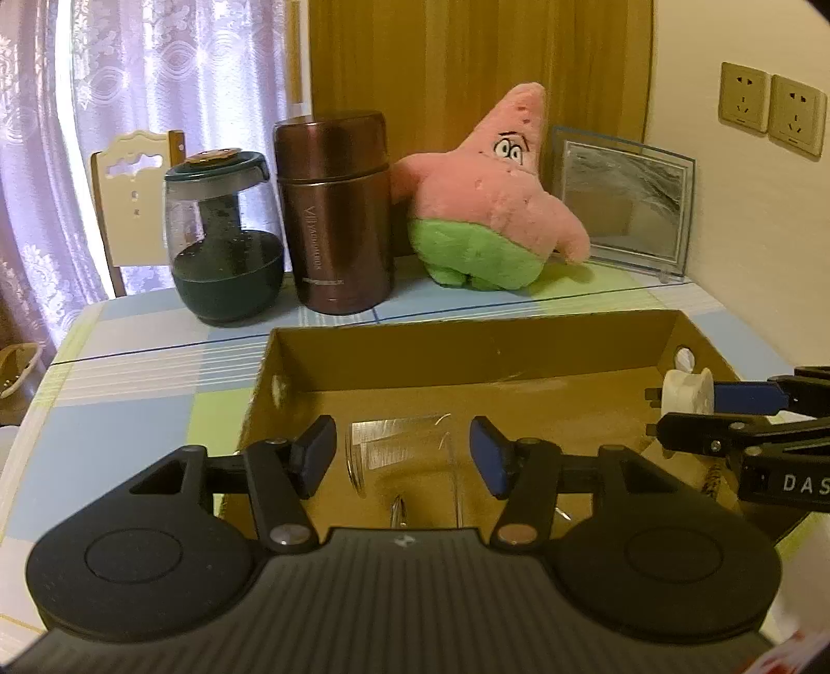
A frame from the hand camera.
true width of the brown steel flask near (335, 213) - 0.105 meters
the pink star-shaped plush toy near (488, 202) to the tabletop near (130, 374) dist - 0.379 meters
dist the dark green jar near (223, 244) to the brown steel flask near (335, 213) - 0.116 meters
distance camera to the tabletop near (130, 374) - 0.299 meters
